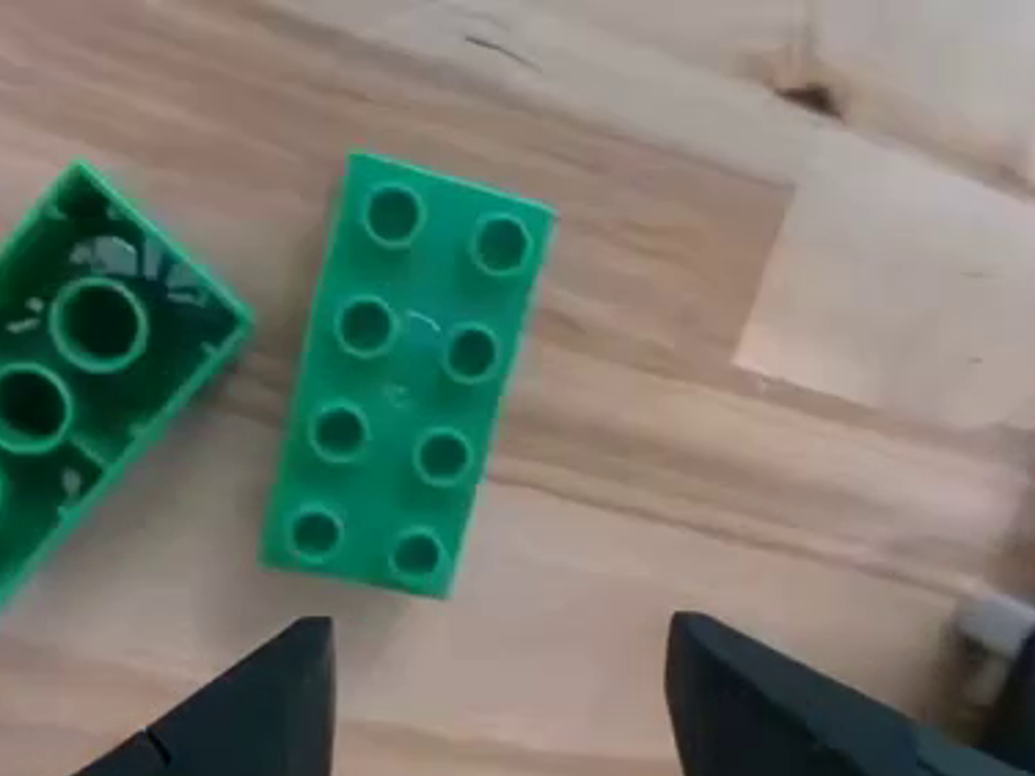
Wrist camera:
Please tell me how long the stud-up green brick located at x=406, y=372 is.
A: 6.2 centimetres B: 8.9 centimetres C: 4.3 centimetres D: 12.7 centimetres
A: 6.2 centimetres
Would the stud-up green brick located at x=406, y=372 go between two walls 6 centimetres apart?
A: Yes B: No
A: Yes
Estimate how far from the lens the stud-up green brick located at x=406, y=372 is.
A: 13.4 centimetres B: 20.5 centimetres
A: 13.4 centimetres
What's the camera's distance to the upturned hollow green brick located at x=20, y=394?
A: 130.2 centimetres B: 60.6 centimetres C: 28.2 centimetres D: 13.1 centimetres
D: 13.1 centimetres
